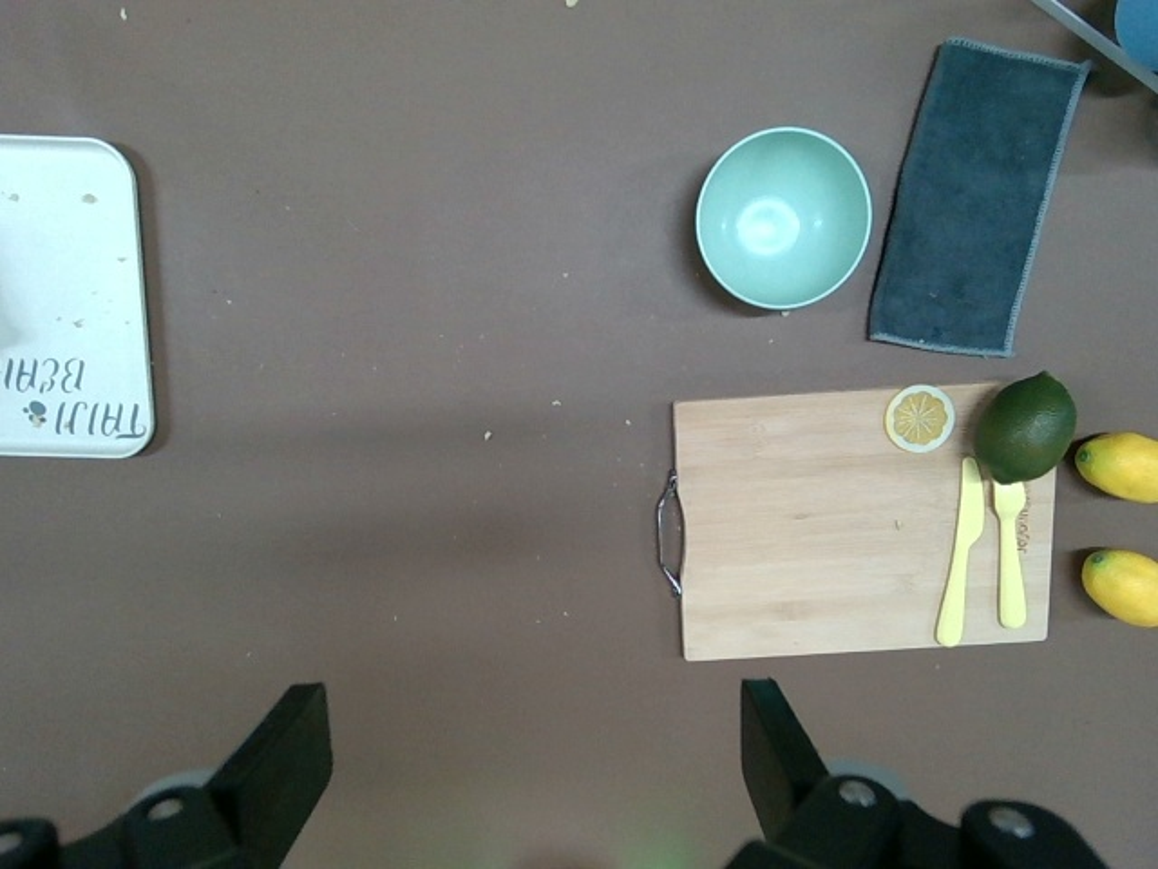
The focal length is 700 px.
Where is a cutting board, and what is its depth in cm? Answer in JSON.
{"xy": [818, 525], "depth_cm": 60.8}
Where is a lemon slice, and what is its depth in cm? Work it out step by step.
Pixel: (918, 417)
Opposite edges: (885, 418), (954, 418)
Apparent span = 954 − 885 = 69 px
True span ≈ 5.9 cm
Depth = focal length × true span / apparent span = 700 × 5.9 / 69 = 59.9 cm
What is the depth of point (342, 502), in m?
0.623
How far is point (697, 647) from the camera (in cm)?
62.8
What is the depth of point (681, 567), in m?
0.621
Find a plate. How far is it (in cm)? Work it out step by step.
Pixel: (75, 326)
Opposite edges: (76, 138), (76, 457)
Apparent span = 457 − 138 = 319 px
True span ≈ 26.9 cm
Depth = focal length × true span / apparent span = 700 × 26.9 / 319 = 59.0 cm
